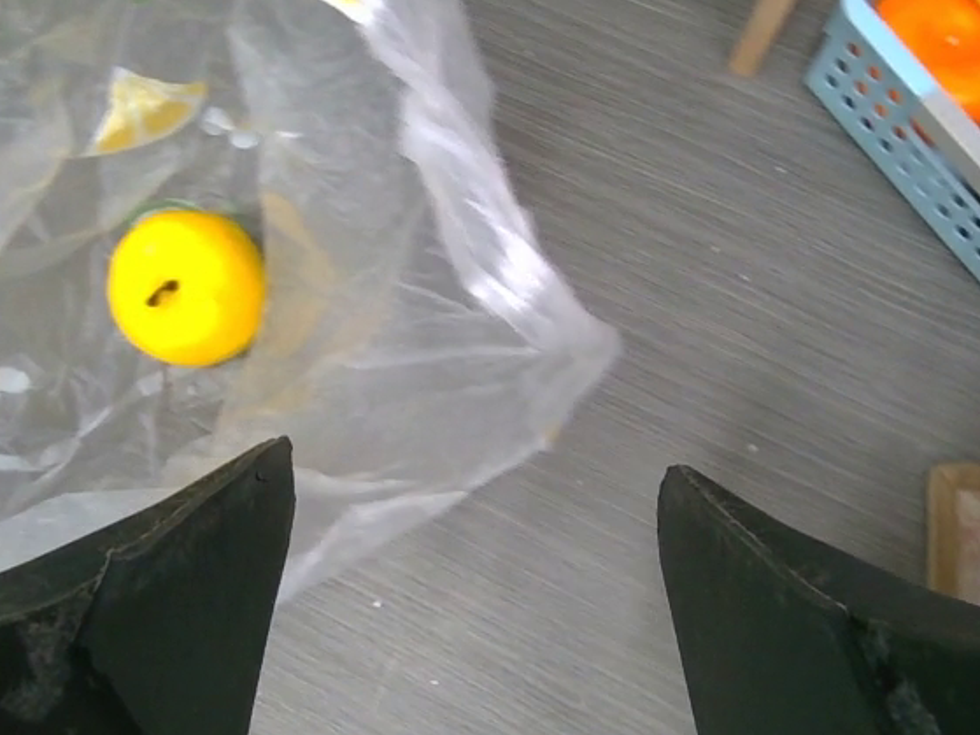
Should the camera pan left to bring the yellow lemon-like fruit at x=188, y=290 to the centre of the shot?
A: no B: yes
B
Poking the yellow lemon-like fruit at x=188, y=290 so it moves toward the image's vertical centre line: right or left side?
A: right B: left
B
